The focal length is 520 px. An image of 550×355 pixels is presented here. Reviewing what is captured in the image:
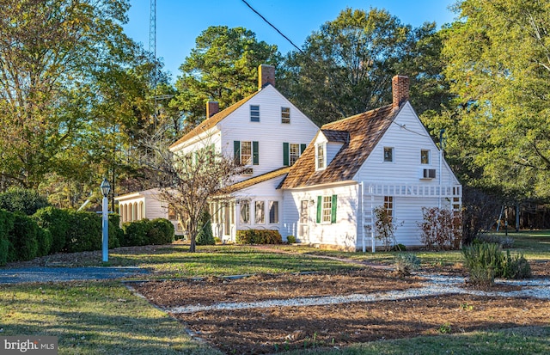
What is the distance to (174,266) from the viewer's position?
1469 centimetres

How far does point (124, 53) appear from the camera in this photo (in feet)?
96.1

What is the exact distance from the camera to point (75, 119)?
26.8 m

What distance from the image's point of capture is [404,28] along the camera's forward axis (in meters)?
41.8

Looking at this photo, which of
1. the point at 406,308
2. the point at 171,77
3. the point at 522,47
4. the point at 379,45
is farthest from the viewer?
the point at 171,77

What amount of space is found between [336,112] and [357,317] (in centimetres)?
3643

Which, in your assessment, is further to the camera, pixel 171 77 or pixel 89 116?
pixel 171 77

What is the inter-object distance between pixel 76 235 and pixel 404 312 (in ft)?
49.6

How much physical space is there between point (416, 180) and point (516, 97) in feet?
18.3

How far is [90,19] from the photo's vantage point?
25250 mm

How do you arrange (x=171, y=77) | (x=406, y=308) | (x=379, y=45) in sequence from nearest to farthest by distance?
(x=406, y=308)
(x=379, y=45)
(x=171, y=77)

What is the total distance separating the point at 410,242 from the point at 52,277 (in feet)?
51.3

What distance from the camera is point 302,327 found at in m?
7.27

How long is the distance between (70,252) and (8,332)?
46.1 feet

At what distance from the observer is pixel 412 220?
75.8ft

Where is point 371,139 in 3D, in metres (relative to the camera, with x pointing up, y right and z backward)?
(1.66, 4.24, -22.80)

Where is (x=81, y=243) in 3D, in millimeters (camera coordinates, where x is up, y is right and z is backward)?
(-2552, -7475, -20047)

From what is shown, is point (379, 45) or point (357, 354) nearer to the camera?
point (357, 354)

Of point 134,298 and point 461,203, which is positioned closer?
point 134,298

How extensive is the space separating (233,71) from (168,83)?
8586mm

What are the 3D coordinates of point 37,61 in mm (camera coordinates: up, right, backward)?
(5389, -11037, -24141)

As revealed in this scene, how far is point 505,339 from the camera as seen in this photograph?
21.1 ft

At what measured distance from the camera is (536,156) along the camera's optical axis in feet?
77.7
